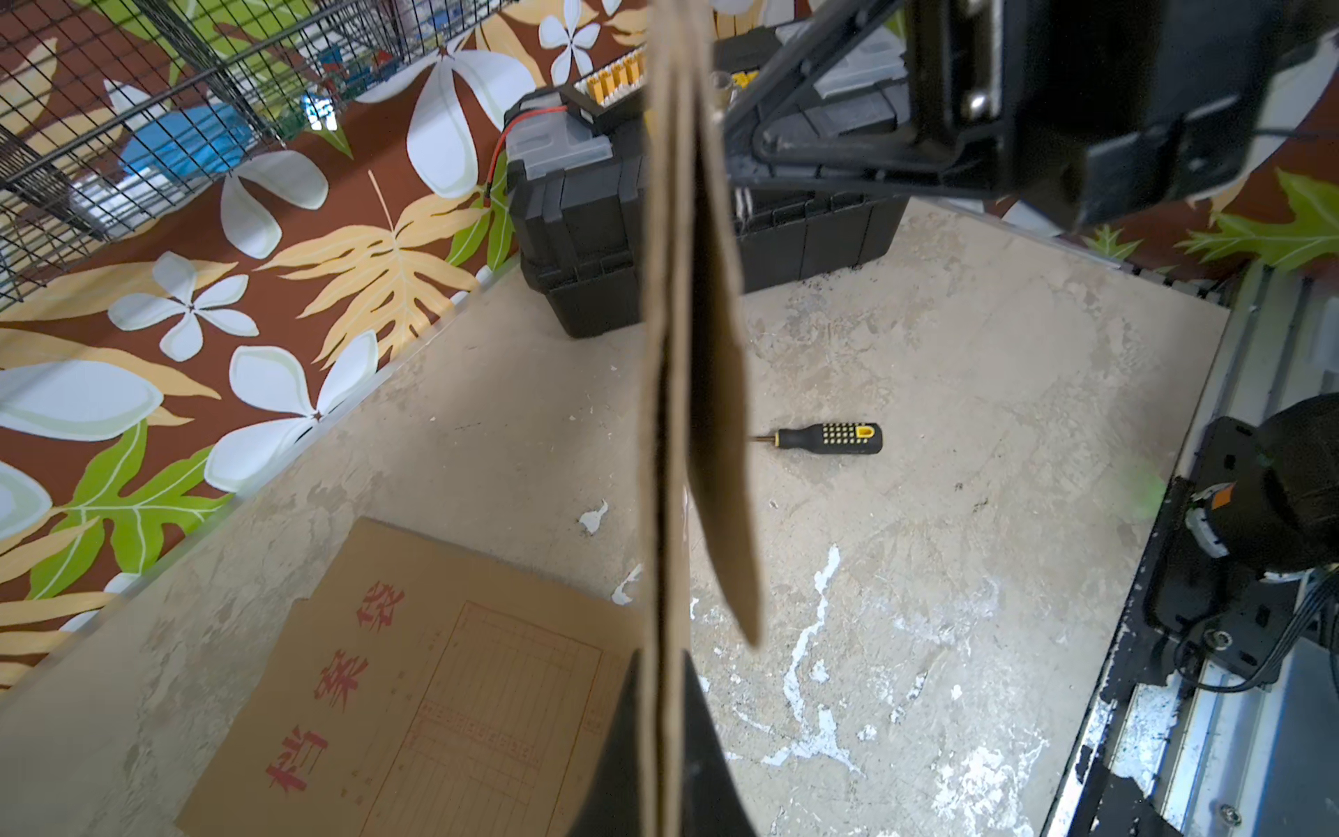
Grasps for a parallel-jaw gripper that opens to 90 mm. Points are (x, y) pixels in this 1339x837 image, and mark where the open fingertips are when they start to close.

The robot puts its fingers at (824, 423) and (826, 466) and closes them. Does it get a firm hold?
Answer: Yes

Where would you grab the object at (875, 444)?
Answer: [[810, 417], [849, 476]]

